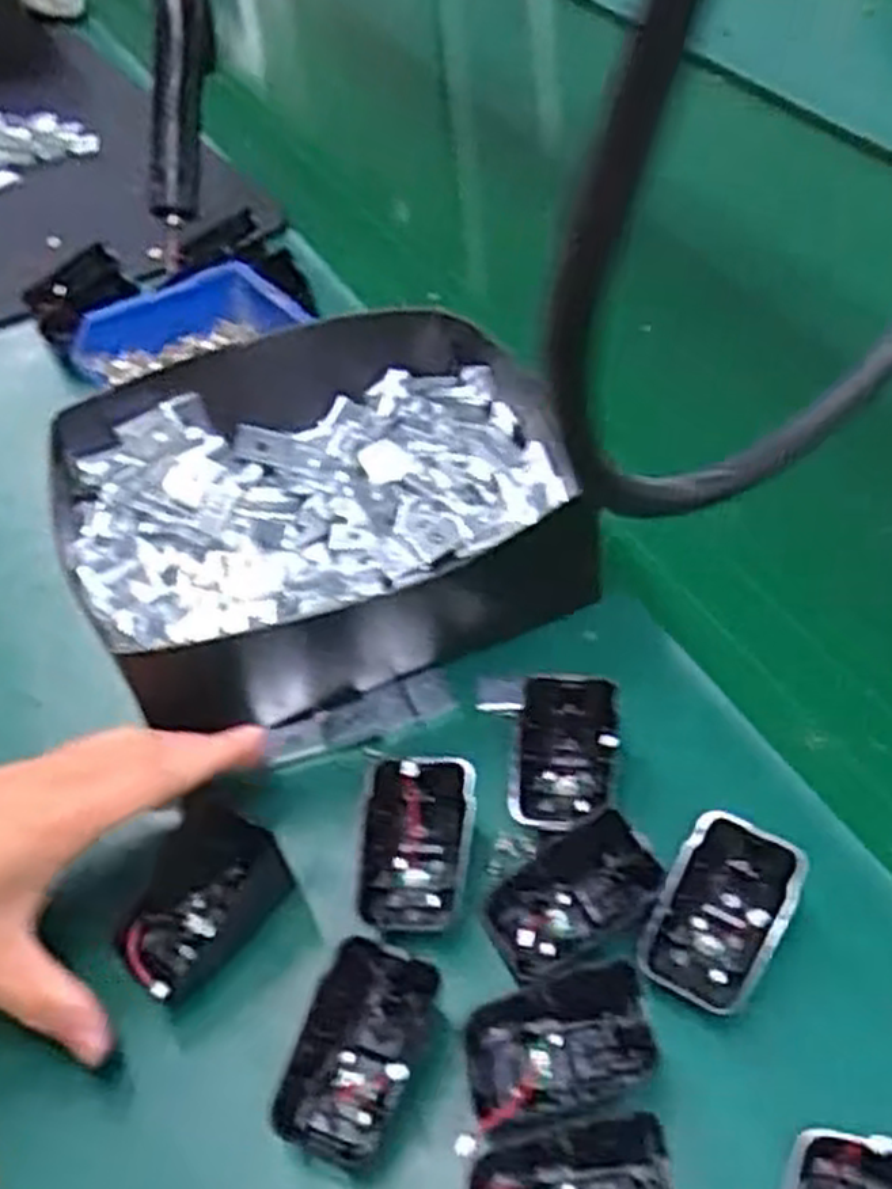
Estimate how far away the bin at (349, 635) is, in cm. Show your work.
Endpoints: (74, 593), (549, 418)
Physical size ≈ 26.9 cm
Size in pixels = √((549 − 74)² + (593 − 418)²) = 506 px
Focal length ≈ 1030 px
Distance = focal length × physical size ÷ size in pixels = 1030 × 26.9 ÷ 506 = 54.8 cm
